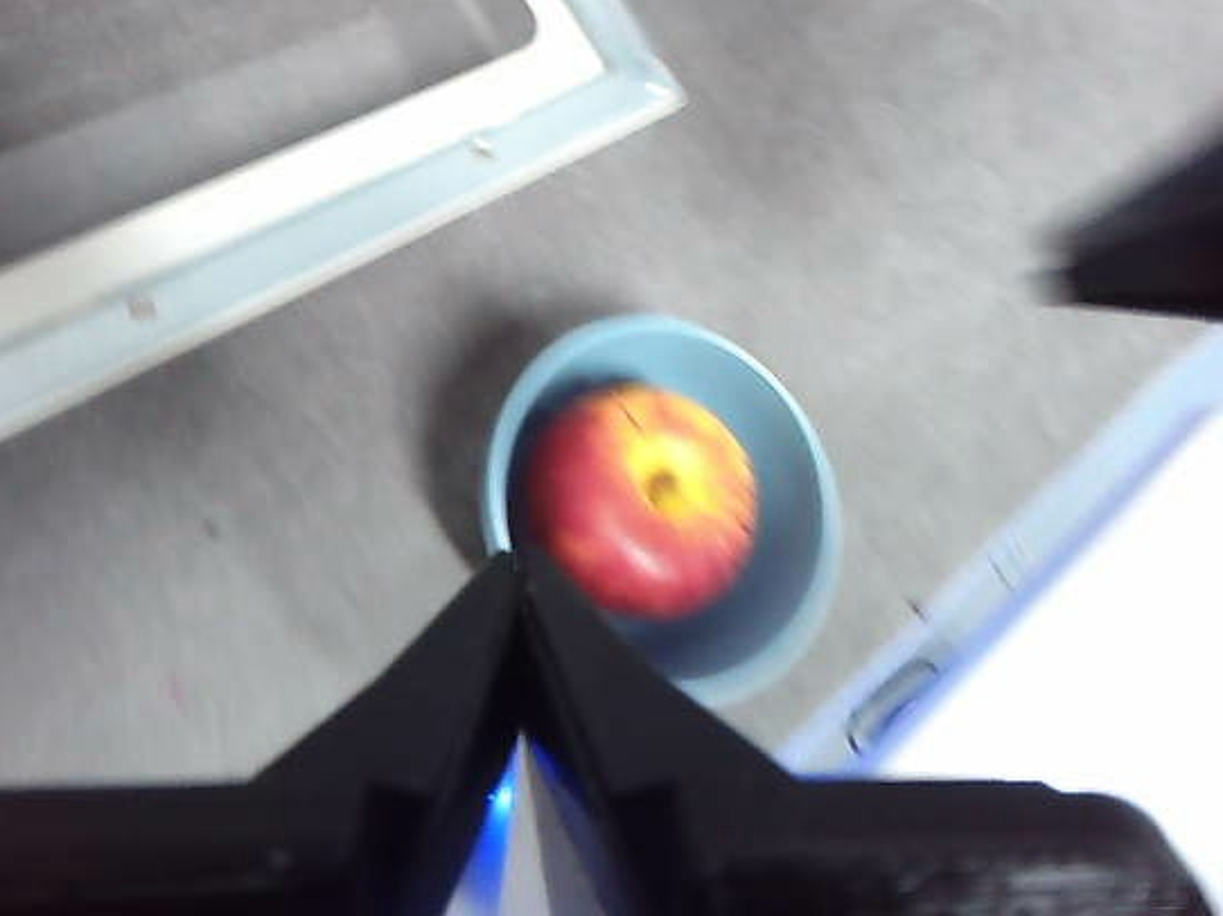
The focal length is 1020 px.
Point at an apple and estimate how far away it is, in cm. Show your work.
Location: (639, 486)
Edges: (562, 411), (729, 585)
Apparent span = √((729 - 562)² + (585 - 411)²) = 241 px
Physical span ≈ 7.6 cm
Distance = focal length × physical span / apparent span = 1020 × 7.6 / 241 = 32.2 cm
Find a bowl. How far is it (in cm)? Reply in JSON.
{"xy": [738, 644], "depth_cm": 33.3}
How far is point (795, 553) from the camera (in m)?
0.351
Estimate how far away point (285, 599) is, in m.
0.327
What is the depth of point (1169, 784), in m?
0.435
